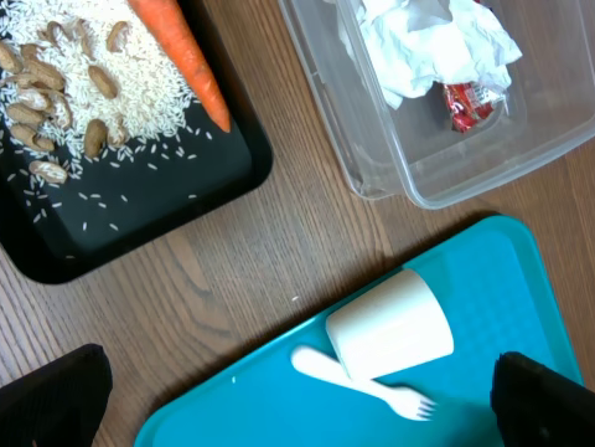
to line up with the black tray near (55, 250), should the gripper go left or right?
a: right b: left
b

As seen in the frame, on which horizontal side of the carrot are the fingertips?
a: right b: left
a

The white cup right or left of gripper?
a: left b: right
b

